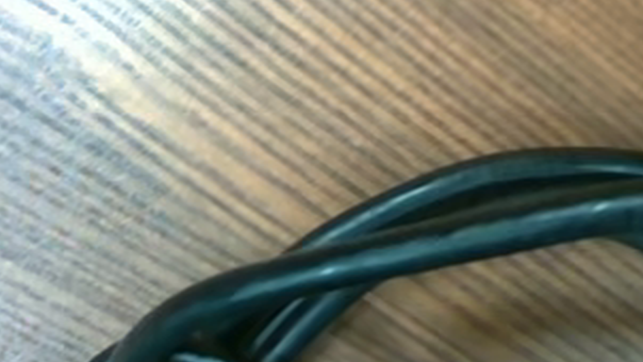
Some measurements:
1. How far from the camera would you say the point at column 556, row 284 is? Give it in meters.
0.119 meters
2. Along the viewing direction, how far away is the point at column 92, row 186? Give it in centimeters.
12.0 centimeters
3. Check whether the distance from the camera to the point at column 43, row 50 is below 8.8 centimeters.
no
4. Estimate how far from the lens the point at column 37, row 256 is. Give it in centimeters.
12.1 centimeters
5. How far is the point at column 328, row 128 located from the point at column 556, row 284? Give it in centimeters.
4.9 centimeters
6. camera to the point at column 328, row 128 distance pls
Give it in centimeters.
11.9 centimeters
